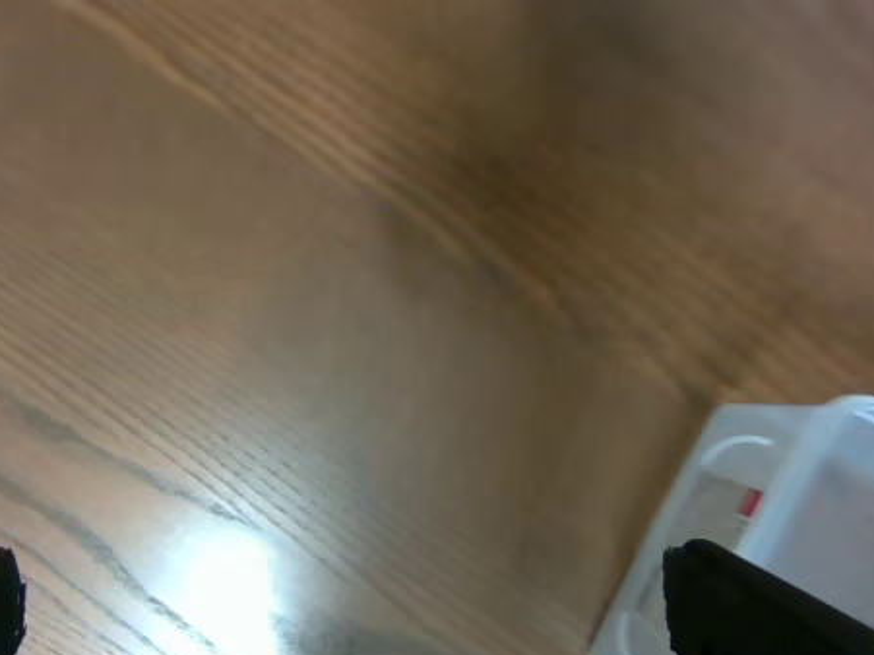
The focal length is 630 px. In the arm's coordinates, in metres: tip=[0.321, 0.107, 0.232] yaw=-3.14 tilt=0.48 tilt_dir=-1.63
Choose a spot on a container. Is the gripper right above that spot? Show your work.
Container: at (832, 487)
Spot straight below the gripper: (348, 425)
Error right in the picture ≈ 0.265 m
Error up in the picture ≈ -0.031 m
Picture right, in the arm's axes = (cos(yaw), sin(yaw)) = (cos(-3.14), sin(-3.14)) = (-1.000, -0.002)
Picture up, in the arm's axes = (-sin(yaw), cos(yaw)) = (0.002, -1.000)
Move = error right × picture right + error up × picture up = 0.265 × (-1.000, -0.002) + (-0.031) × (0.002, -1.000) = (-0.265, 0.030) m
New position = tip + move = (0.321, 0.107) + (-0.265, 0.030) = (0.056, 0.137) m
Length of the move = √((-0.265)² + 0.030²) = 0.267 m
Lined up (within 0.02 m)? 0.267 ≥ 0.02, so no
